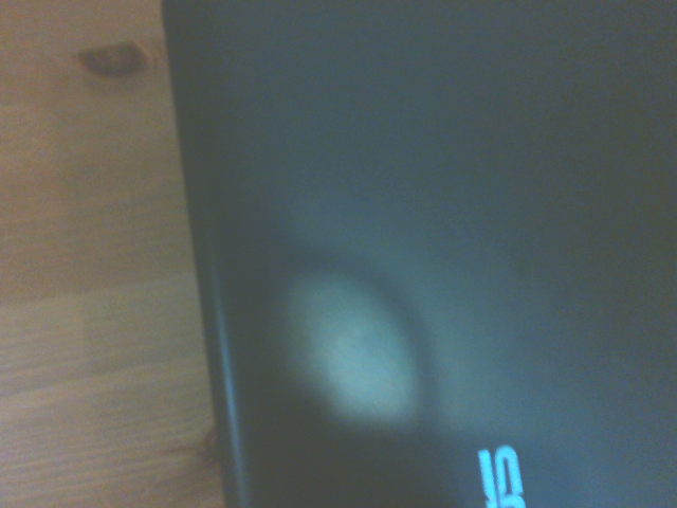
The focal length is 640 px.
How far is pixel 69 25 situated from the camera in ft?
0.76

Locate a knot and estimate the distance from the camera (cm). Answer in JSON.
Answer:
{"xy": [114, 60], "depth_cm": 23.0}

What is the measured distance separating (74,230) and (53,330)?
0.119 ft

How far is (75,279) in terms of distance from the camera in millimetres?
228

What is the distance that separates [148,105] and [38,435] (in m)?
0.12

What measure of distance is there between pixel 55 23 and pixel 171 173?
0.222ft

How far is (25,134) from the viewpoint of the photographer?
0.23 metres

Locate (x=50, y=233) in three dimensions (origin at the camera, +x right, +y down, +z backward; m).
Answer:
(-0.101, -0.010, -0.229)

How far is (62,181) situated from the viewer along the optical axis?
0.751ft

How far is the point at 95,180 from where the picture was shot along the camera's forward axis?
0.23m

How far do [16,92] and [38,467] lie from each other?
132mm

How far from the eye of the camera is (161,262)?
227 millimetres

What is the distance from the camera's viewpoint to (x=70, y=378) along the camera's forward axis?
0.23m

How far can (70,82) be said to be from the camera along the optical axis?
0.23m

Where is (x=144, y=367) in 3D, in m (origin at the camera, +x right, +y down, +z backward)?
(-0.067, 0.037, -0.224)
